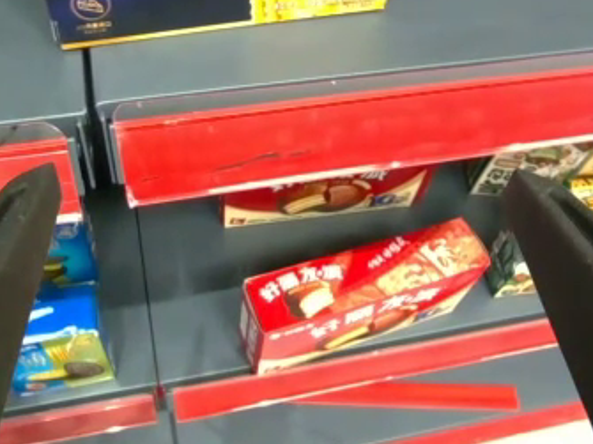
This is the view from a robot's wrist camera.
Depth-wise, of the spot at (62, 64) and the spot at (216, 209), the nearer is the spot at (62, 64).
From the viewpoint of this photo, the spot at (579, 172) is 66.3 cm away.
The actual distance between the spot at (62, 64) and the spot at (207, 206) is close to 40.1 cm.
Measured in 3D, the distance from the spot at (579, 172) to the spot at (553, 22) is 42.4 cm.
